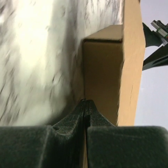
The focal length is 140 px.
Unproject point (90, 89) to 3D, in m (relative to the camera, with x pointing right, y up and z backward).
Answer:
(0.008, -0.007, -0.169)

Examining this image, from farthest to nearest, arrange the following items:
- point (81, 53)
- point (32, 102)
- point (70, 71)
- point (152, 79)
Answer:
point (152, 79), point (81, 53), point (70, 71), point (32, 102)

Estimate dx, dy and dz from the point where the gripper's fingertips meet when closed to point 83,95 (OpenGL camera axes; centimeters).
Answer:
(-0.3, 0.5, -2.4)

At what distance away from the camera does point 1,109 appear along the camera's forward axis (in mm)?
65

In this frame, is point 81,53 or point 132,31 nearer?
point 132,31

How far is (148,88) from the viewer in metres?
0.626

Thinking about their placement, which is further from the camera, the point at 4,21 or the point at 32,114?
the point at 32,114

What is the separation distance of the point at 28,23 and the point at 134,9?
0.247 ft

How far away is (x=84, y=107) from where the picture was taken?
11.6cm

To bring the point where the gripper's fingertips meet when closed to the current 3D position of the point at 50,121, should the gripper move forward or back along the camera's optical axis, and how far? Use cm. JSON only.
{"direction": "back", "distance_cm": 4.2}

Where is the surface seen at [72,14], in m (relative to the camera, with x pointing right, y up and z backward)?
(-0.010, 0.060, -0.120)

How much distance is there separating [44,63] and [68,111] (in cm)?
6.2

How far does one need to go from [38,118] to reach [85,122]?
3.2cm

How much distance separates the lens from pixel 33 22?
0.256 feet

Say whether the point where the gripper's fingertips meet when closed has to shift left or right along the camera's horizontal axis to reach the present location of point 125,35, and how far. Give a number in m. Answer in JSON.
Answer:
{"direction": "right", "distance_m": 0.025}

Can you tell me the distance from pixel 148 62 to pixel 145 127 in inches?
10.69

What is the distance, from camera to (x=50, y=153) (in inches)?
1.33

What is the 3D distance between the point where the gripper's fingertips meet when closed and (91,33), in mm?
87

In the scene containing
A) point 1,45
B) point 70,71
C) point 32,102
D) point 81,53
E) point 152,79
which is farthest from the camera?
point 152,79

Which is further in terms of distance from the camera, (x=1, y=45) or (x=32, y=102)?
(x=32, y=102)

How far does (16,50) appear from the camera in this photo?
0.069m

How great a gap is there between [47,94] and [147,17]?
72.5 centimetres

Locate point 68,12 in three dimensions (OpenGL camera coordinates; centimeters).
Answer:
(-1.2, 5.8, -11.3)

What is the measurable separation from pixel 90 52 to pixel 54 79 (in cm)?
6.2

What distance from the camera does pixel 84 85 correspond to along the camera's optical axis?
0.563ft

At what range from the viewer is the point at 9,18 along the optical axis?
0.063 m

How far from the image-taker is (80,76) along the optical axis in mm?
156
